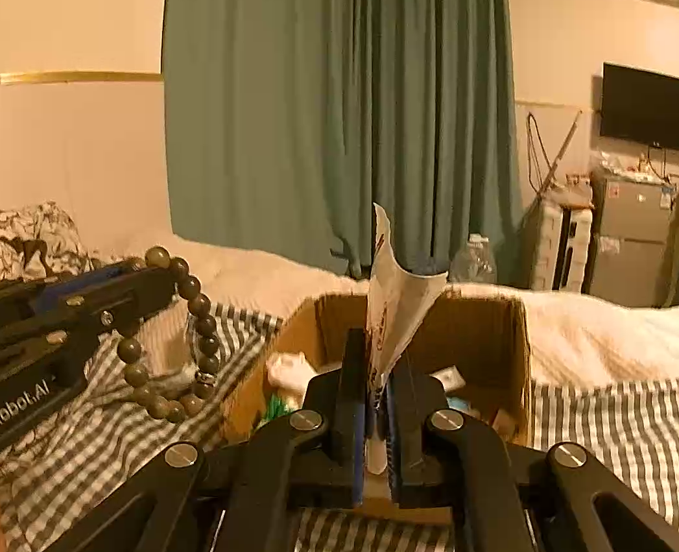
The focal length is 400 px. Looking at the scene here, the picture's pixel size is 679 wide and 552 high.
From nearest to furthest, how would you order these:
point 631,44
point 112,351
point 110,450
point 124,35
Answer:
point 110,450, point 112,351, point 124,35, point 631,44

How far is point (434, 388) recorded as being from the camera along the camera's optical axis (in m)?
0.098

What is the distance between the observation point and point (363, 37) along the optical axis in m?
2.129

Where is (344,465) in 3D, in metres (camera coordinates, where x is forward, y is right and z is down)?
(0.076, 0.000, 0.039)

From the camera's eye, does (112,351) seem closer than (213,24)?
Yes

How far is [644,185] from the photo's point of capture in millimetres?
1490

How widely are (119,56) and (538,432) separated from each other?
3.768 feet

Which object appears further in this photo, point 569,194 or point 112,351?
point 569,194

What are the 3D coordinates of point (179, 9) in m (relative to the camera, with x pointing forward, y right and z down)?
(0.912, -0.491, -0.759)

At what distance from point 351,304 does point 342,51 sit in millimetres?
1962

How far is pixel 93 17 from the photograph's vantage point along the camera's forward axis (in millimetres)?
672

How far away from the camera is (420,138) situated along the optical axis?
2.286 m

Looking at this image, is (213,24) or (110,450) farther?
(213,24)

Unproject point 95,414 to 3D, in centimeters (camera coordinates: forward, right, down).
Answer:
(37.4, -27.8, 16.2)

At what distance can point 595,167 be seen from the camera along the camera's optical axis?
1.844 metres

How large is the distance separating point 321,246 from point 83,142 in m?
1.426

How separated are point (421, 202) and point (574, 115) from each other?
1.085 meters

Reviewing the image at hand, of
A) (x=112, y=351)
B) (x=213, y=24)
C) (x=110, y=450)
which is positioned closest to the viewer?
(x=110, y=450)

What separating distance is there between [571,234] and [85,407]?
194.2 cm

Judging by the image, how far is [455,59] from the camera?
2020 millimetres

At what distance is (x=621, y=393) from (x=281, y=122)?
155.3 centimetres

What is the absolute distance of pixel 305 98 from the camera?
1.713m

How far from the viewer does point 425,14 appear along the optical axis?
199.9 cm
